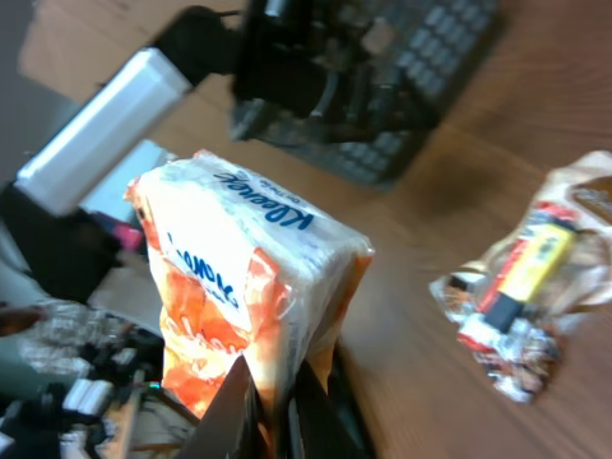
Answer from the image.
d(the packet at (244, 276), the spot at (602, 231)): 36.9 centimeters
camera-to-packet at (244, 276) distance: 8.5 centimeters
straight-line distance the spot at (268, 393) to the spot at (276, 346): 1.0 centimeters
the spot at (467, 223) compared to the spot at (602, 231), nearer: the spot at (602, 231)
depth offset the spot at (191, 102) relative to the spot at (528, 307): 46.3 centimeters
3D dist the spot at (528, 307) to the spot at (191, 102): 71.7 centimeters
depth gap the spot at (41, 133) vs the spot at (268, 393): 273.8 centimeters
